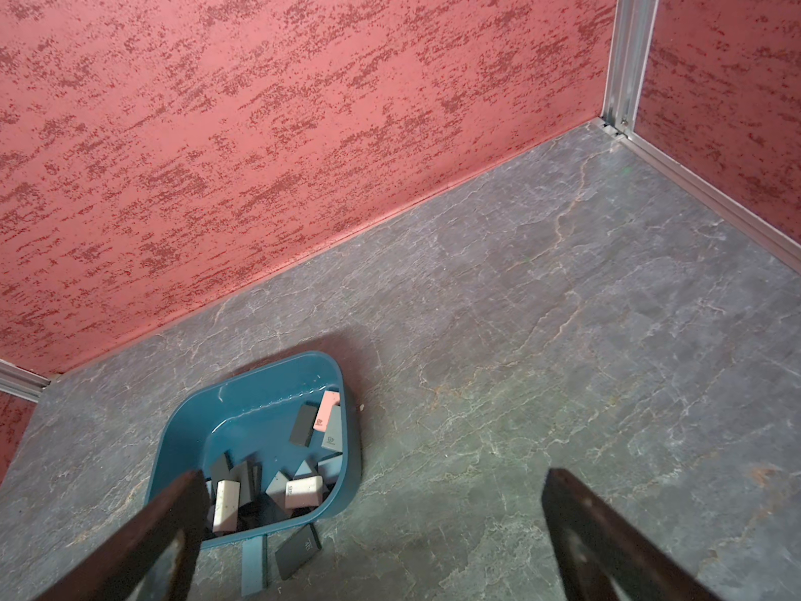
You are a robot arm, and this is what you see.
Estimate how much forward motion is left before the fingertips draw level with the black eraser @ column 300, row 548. The fingertips would come level with the black eraser @ column 300, row 548 after a forward move of 0.140 m.
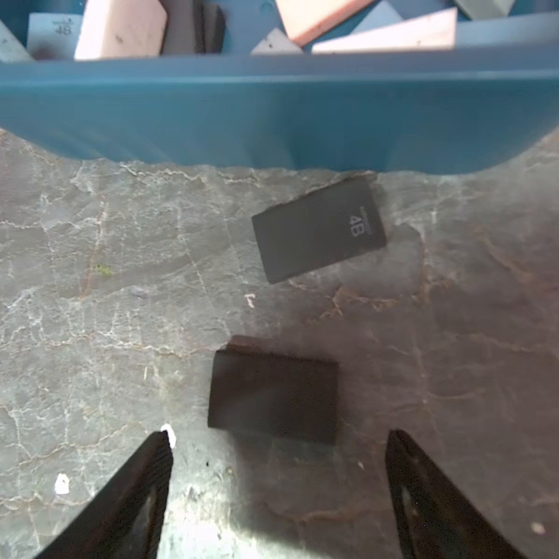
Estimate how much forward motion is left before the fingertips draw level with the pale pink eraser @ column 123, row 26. The fingertips would come level with the pale pink eraser @ column 123, row 26 after a forward move of 0.061 m.
